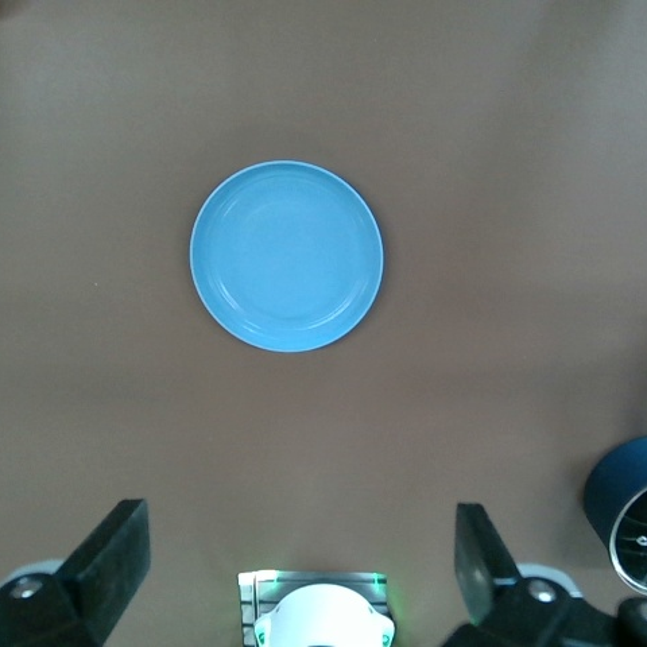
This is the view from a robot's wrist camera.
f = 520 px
I need to line up with the blue plate seen at (286, 252). How far sideways? Tell me briefly.

4.4 centimeters left.

Quick one: in the hand's frame, is the blue plate seen at (286, 252) up or down from the tool line, and how far? Tell me briefly.

Around 9.1 centimeters up, I think.

Looking down the gripper's axis, how far ahead of the tips is the blue plate seen at (286, 252)? Answer in a sentence.

That'd be 40.7 centimeters.

